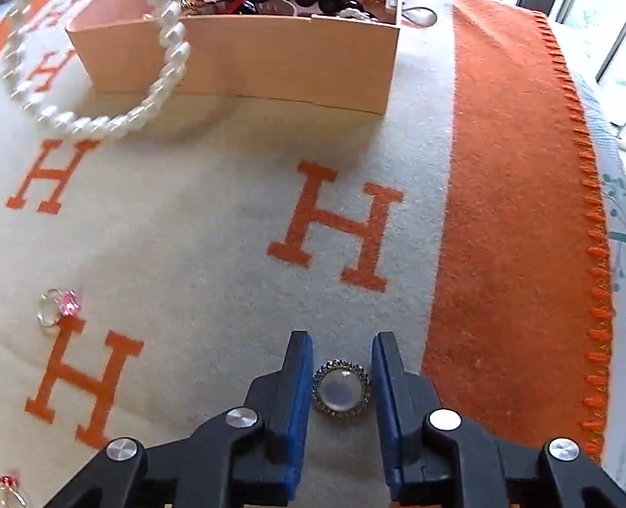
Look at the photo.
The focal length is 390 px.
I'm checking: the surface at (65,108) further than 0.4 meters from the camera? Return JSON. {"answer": false}
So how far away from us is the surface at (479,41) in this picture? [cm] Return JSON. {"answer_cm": 20.5}
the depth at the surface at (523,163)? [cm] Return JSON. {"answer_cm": 16.2}
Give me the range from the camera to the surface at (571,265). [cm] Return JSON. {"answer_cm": 13.9}
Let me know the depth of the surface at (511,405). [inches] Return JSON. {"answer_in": 4.6}
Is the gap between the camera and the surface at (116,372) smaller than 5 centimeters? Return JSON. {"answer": false}
